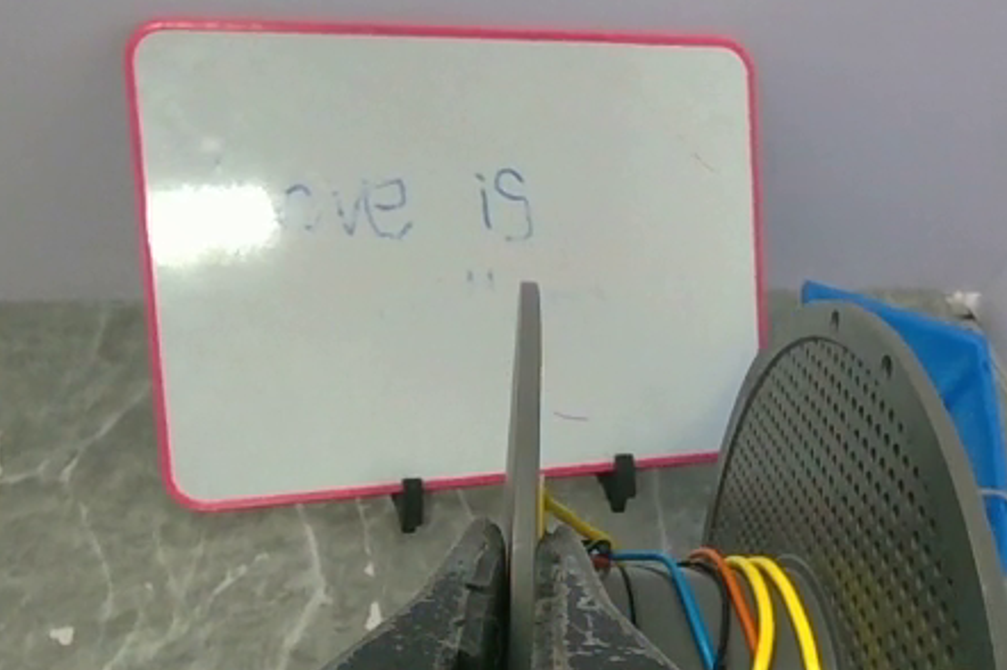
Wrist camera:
The real width of the whiteboard is roughly 41.4cm.
The distance from the camera to the blue bin is 76.1cm.
